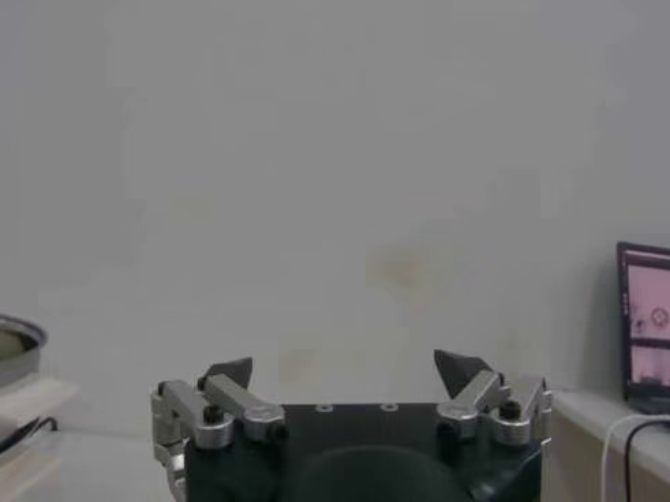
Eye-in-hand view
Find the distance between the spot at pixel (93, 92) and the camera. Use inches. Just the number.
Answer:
27.2
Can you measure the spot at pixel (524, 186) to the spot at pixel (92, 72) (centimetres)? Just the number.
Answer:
71.6
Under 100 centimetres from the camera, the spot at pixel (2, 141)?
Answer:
yes
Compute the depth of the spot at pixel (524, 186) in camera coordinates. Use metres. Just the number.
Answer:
0.754
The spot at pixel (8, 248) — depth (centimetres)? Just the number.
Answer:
68.2
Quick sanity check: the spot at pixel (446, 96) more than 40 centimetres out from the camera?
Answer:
yes
